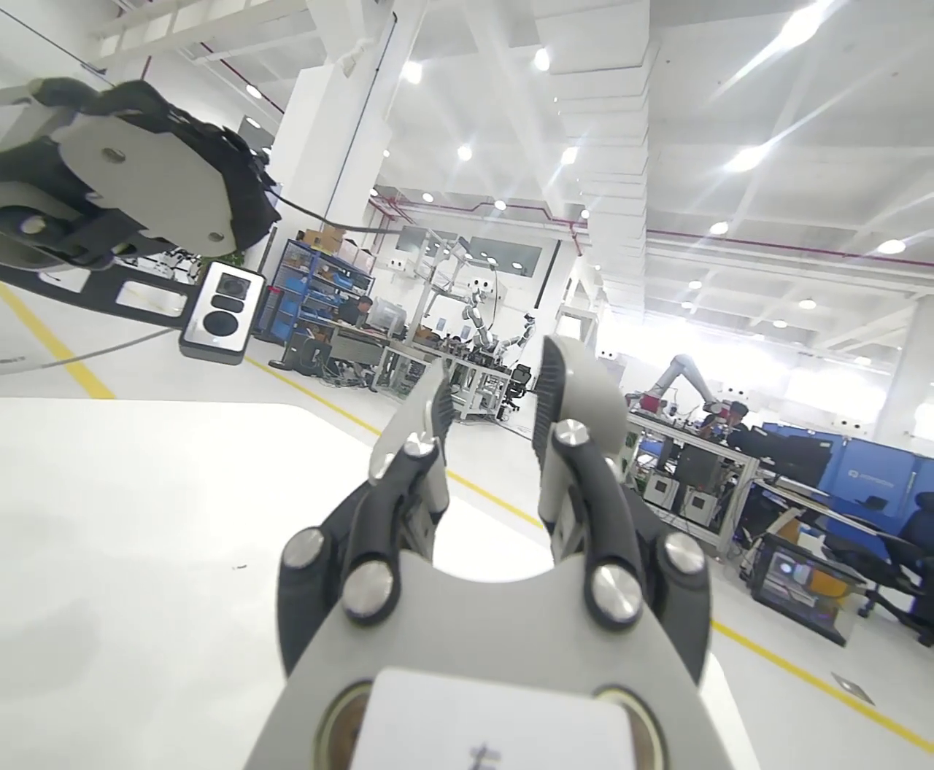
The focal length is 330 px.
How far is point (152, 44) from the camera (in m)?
4.936
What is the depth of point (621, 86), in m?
3.955
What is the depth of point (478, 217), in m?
7.594
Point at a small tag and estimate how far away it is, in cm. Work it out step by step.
Pixel: (423, 720)
Endpoints: (364, 719), (627, 719)
Size in pixels = 627 - 364 = 263 px
True size ≈ 3.5 cm
Depth = focal length × true size / size in pixels = 330 × 3.5 / 263 = 4.4 cm
